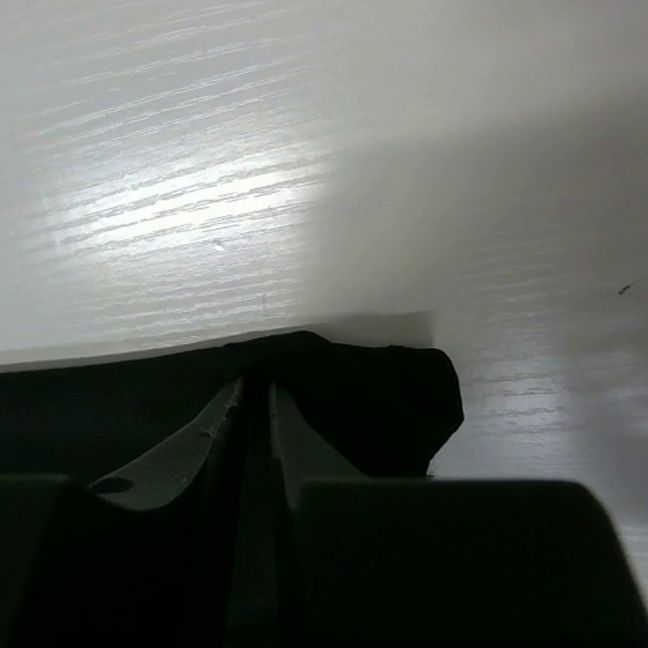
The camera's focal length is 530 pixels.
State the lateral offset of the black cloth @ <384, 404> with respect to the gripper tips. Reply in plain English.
The side offset from the fingertips to the black cloth @ <384, 404> works out to 34mm right.
